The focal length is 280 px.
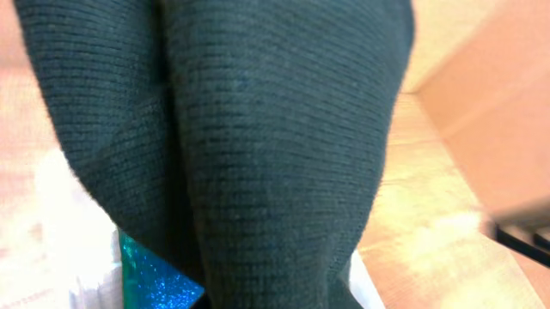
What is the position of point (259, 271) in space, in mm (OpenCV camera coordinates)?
(-4, 26, 63)

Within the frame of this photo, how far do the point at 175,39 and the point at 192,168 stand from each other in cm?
2.9

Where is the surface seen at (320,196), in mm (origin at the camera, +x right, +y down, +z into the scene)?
(12, 11, 76)

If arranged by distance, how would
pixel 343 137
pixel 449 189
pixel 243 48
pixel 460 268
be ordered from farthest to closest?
1. pixel 449 189
2. pixel 460 268
3. pixel 343 137
4. pixel 243 48

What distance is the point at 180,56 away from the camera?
6.0cm

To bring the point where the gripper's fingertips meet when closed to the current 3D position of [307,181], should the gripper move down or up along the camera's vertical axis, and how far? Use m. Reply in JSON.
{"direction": "up", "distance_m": 0.027}

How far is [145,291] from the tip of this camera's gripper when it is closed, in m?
0.298

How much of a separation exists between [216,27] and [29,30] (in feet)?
0.141

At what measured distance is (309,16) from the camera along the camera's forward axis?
2.74 inches

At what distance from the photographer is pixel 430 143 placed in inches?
30.93

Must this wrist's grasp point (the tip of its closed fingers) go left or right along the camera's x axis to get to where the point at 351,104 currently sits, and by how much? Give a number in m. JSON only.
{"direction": "right", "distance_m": 0.023}

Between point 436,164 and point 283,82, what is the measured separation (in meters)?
0.808

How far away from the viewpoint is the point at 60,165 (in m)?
0.360

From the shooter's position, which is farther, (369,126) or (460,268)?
(460,268)

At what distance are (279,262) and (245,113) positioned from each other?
3.5cm

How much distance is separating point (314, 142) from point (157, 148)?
4.0 centimetres

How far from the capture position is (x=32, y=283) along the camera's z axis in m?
0.293

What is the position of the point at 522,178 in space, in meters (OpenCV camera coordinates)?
(0.596, 0.057, 0.667)

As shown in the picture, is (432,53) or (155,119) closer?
(155,119)

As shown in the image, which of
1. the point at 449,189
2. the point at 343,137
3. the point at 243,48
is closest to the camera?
the point at 243,48

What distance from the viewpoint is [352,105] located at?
0.082 m

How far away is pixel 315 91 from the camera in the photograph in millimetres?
73

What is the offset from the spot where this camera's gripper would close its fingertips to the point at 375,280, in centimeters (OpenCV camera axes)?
(17.5, 18.4, 38.7)

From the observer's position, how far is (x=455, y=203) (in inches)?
27.42

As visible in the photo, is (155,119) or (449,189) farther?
(449,189)

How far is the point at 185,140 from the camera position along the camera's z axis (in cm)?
6.3

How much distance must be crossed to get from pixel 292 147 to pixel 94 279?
1.168 ft
